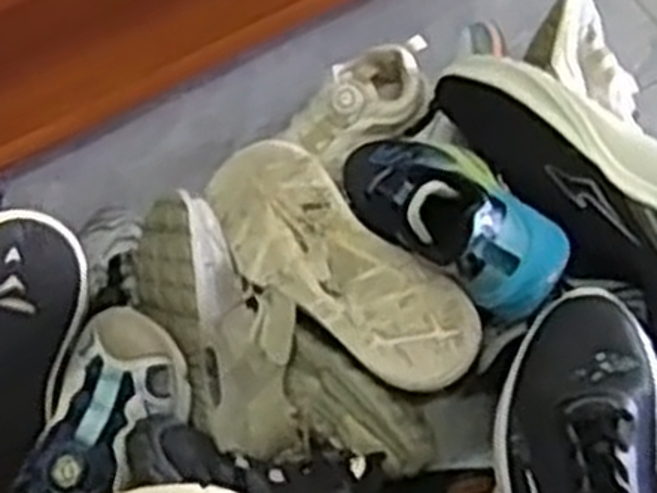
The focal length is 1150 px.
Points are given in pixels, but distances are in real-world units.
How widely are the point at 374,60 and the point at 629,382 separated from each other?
43.1 cm

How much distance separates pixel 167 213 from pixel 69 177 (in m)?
0.279

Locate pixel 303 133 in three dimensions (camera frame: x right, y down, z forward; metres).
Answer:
(-0.023, -0.105, 1.059)

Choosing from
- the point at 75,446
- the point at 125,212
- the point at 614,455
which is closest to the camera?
the point at 614,455

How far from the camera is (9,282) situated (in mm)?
805

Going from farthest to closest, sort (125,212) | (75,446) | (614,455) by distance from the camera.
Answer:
(125,212), (75,446), (614,455)

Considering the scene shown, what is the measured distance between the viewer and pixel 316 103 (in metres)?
1.063

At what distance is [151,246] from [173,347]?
0.084 meters

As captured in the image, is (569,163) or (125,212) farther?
(125,212)

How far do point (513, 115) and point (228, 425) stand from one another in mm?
324

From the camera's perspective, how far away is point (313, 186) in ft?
3.107

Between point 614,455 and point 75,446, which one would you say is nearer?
point 614,455

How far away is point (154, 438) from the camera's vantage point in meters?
0.788

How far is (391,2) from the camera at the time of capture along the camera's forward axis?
119.0 cm

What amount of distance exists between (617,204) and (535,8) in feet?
1.369

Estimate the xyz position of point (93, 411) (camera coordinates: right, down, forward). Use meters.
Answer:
(-0.168, 0.118, 0.832)

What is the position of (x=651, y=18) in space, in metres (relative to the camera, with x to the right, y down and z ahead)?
(0.340, -0.240, 1.197)

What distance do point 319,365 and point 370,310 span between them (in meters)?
0.059

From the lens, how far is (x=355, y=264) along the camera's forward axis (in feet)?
2.977

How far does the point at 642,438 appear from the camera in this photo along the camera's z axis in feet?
2.442

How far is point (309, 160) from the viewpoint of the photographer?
37.92 inches

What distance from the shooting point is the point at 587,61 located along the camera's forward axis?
1067 millimetres
